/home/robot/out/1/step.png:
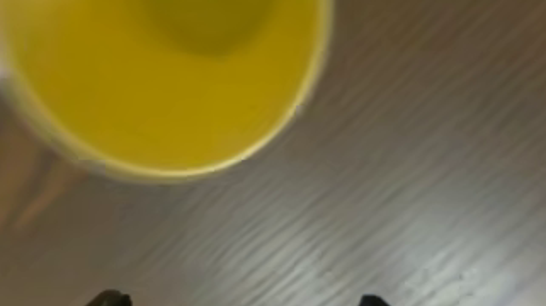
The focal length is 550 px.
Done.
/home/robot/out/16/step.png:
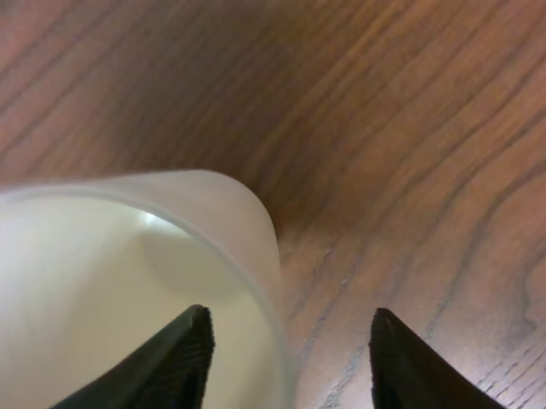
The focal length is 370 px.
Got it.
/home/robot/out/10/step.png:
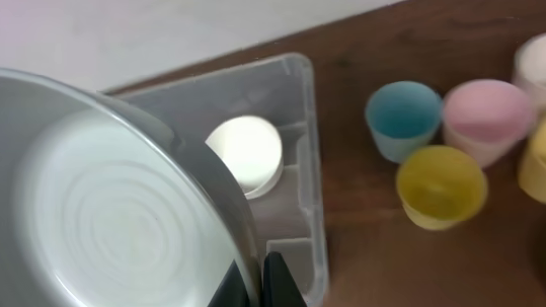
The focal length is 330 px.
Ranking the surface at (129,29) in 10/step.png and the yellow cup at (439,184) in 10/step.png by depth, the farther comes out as the surface at (129,29) in 10/step.png.
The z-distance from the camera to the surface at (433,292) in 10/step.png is 35.3cm.
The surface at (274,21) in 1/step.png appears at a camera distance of 19.0cm.
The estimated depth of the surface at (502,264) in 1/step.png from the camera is 22.7cm.
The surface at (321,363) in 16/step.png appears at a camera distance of 14.7cm.
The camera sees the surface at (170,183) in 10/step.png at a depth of 11.0cm.
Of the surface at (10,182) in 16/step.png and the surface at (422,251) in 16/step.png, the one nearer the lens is the surface at (422,251) in 16/step.png.
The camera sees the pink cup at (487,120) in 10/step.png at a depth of 36.1cm.
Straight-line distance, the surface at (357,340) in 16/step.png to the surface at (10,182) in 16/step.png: 17.1cm.
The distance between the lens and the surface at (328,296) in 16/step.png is 14.6cm.
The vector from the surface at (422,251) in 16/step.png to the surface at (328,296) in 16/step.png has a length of 4.0cm.
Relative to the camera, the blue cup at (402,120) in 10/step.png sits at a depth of 39.4cm.
